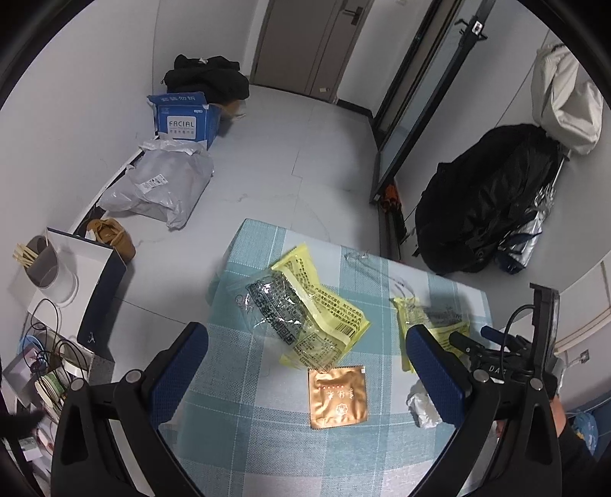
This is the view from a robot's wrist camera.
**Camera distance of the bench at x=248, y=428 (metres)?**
0.167 metres, roughly.

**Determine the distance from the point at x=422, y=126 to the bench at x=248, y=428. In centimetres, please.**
My estimate is 97.5 centimetres.

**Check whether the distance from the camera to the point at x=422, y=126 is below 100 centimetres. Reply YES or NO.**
YES

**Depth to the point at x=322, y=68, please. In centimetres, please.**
About 160.3 centimetres.

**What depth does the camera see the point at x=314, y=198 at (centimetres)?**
Its depth is about 99.8 centimetres.

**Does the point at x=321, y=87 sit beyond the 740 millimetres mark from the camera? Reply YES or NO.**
YES

